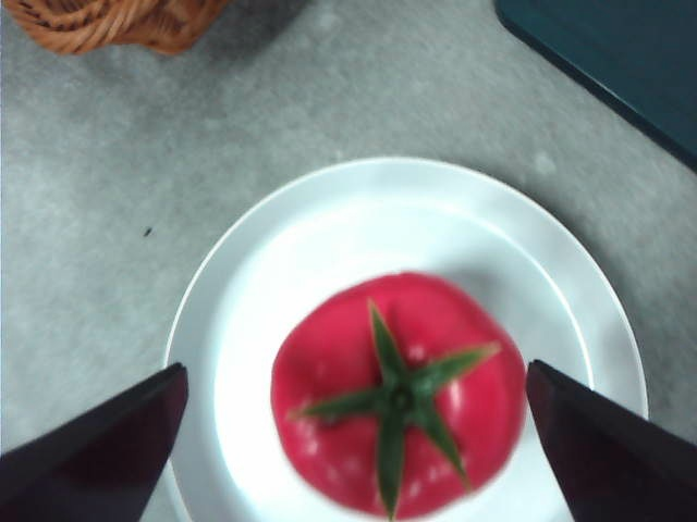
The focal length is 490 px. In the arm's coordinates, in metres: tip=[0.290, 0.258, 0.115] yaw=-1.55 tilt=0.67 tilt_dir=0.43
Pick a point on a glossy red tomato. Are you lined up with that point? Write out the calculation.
Glossy red tomato: pixel (396, 392)
Going straight down, the gripper lands at: (378, 377)
Error right in the image ≈ 0.006 m
Error up in the image ≈ -0.004 m
Image right, in the arm's axes = (cos(yaw), sin(yaw)) = (cos(-1.55), sin(-1.55)) = (0.021, -1.000)
Image up, in the arm's axes = (-sin(yaw), cos(yaw)) = (1.000, 0.021)
Move = error right * image right + error up * image up = 0.006 * (0.021, -1.000) + (-0.004) * (1.000, 0.021) = (-0.004, -0.006) m
New position = tip + move = (0.290, 0.258) + (-0.004, -0.006) = (0.286, 0.252) m
Distance to move = sqrt((-0.004)^2 + (-0.006)^2) = 0.007 m
Lined up (within 0.02 m)? 0.007 < 0.02, so yes
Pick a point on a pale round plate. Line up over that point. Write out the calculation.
Pale round plate: pixel (327, 238)
Going straight down, the gripper lands at: (378, 377)
Error right in the image ≈ -0.038 m
Error up in the image ≈ 0.059 m
Image right, in the arm's axes = (cos(yaw), sin(yaw)) = (cos(-1.55), sin(-1.55)) = (0.021, -1.000)
Image up, in the arm's axes = (-sin(yaw), cos(yaw)) = (1.000, 0.021)
Move = error right * image right + error up * image up = -0.038 * (0.021, -1.000) + 0.059 * (1.000, 0.021) = (0.058, 0.039) m
New position = tip + move = (0.290, 0.258) + (0.058, 0.039) = (0.348, 0.297) m
Distance to move = sqrt(0.058^2 + 0.039^2) = 0.070 m
Lined up to begin with (within 0.02 m)? 0.070 >= 0.02, so no
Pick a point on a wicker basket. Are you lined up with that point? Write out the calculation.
Wicker basket: pixel (109, 22)
Going straight down, the gripper lands at: (378, 377)
Error right in the image ≈ -0.110 m
Error up in the image ≈ 0.136 m
Image right, in the arm's axes = (cos(yaw), sin(yaw)) = (cos(-1.55), sin(-1.55)) = (0.021, -1.000)
Image up, in the arm's axes = (-sin(yaw), cos(yaw)) = (1.000, 0.021)
Move = error right * image right + error up * image up = -0.110 * (0.021, -1.000) + 0.136 * (1.000, 0.021) = (0.134, 0.113) m
New position = tip + move = (0.290, 0.258) + (0.134, 0.113) = (0.424, 0.371) m
Distance to move = sqrt(0.134^2 + 0.113^2) = 0.175 m
Lined up (within 0.02 m)? 0.175 >= 0.02, so no
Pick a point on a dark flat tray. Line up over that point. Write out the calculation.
Dark flat tray: pixel (610, 53)
Going straight down, the gripper lands at: (378, 377)
Error right in the image ≈ 0.082 m
Error up in the image ≈ 0.129 m
Image right, in the arm's axes = (cos(yaw), sin(yaw)) = (cos(-1.55), sin(-1.55)) = (0.021, -1.000)
Image up, in the arm's axes = (-sin(yaw), cos(yaw)) = (1.000, 0.021)
Move = error right * image right + error up * image up = 0.082 * (0.021, -1.000) + 0.129 * (1.000, 0.021) = (0.131, -0.079) m
New position = tip + move = (0.290, 0.258) + (0.131, -0.079) = (0.421, 0.179) m
Distance to move = sqrt(0.131^2 + (-0.079)^2) = 0.153 m
Lined up to begin with (within 0.02 m)? 0.153 >= 0.02, so no
